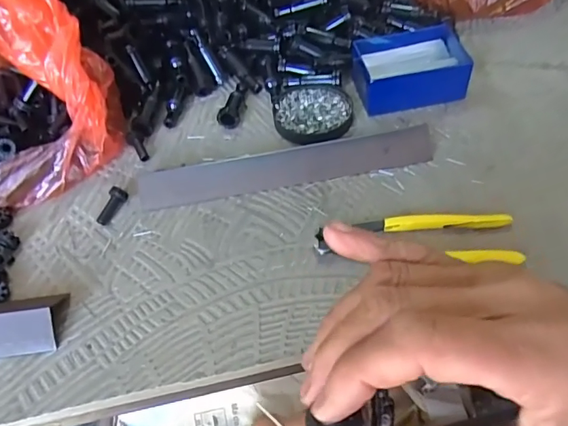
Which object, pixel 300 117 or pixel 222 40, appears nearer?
pixel 300 117

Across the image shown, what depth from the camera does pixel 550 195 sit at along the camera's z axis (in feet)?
1.381

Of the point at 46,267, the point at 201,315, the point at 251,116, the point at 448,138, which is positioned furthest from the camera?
the point at 251,116

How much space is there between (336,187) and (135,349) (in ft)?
0.752

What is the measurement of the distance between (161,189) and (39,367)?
18.2cm

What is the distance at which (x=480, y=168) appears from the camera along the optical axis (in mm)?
453

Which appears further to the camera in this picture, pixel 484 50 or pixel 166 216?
pixel 484 50

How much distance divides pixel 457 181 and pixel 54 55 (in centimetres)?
40.0

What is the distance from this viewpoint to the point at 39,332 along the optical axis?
1.199 ft

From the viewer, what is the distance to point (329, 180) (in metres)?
0.462

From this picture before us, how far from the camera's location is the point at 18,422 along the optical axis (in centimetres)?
34.2

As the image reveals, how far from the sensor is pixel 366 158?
1.509 ft

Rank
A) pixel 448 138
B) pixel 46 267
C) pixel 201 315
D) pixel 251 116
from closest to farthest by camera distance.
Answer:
pixel 201 315, pixel 46 267, pixel 448 138, pixel 251 116

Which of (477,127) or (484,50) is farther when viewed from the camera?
(484,50)

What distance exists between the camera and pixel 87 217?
45.8 centimetres

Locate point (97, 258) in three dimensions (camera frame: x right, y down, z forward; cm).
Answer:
(-16.8, 4.1, 42.5)

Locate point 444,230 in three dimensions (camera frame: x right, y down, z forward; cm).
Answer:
(13.9, 1.5, 40.7)

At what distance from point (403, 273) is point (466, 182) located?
1.015 feet

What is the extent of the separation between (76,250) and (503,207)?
387mm

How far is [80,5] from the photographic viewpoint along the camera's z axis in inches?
22.82

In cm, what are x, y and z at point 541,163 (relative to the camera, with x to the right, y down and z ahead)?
(24.6, -4.7, 44.9)

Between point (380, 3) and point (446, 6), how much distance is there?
8.1cm

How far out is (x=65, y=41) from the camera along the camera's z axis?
17.53 inches
